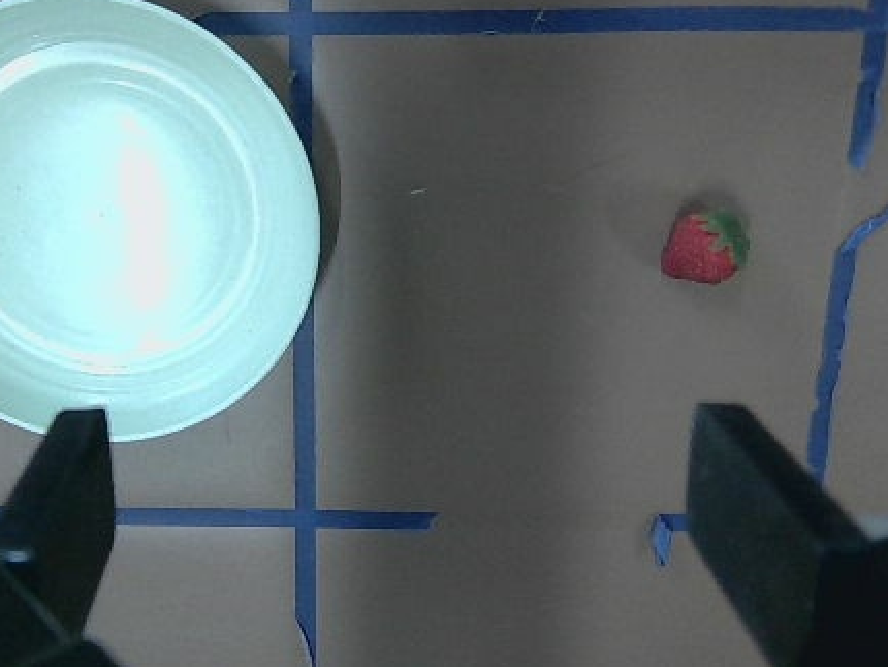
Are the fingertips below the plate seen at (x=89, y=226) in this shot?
yes
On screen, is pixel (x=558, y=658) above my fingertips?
no
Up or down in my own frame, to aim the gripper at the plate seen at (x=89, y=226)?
down
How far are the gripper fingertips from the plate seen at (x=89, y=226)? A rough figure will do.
29 cm
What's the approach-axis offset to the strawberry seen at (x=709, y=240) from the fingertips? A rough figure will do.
24 cm
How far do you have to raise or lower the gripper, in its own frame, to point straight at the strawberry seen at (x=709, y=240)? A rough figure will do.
down 3 cm
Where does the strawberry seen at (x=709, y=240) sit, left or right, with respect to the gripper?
right
